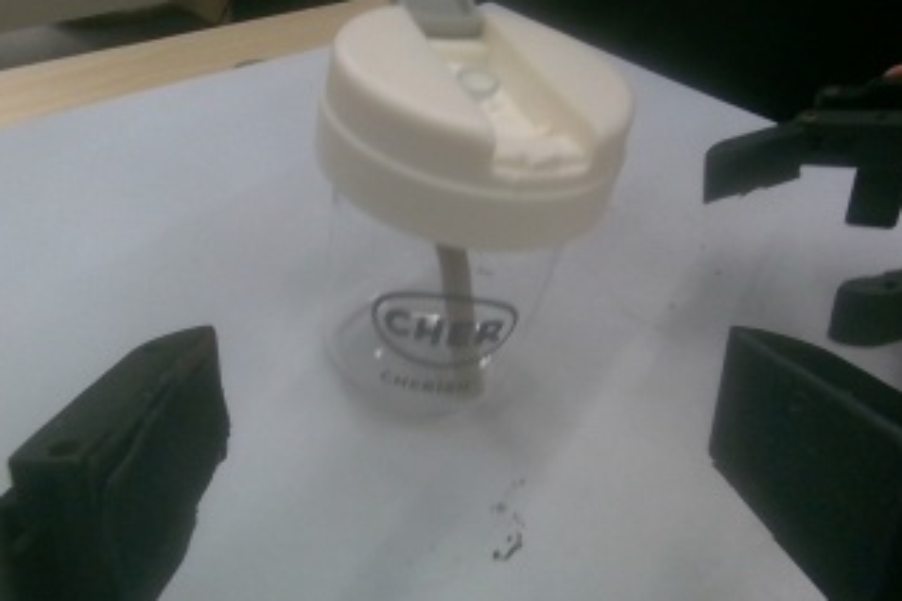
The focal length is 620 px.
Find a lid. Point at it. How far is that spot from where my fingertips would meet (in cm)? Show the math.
Where the fingertips would meet: at (458, 361), depth ≈ 11.4 cm
Lid: at (475, 126), depth ≈ 13.0 cm
Forward = object depth - fingertip depth = 13.0 - 11.4 = 1.6 cm
Right of the fingertips ≈ 0.5 cm
Down from the fingertips ≈ -4.9 cm
Straight-line distance = √(forward² + right² + down²) = √(1.6² + 0.5² + (-4.9)²) = 5.2 cm
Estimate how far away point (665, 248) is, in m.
0.320
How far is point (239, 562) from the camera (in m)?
0.172
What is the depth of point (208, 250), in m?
0.261
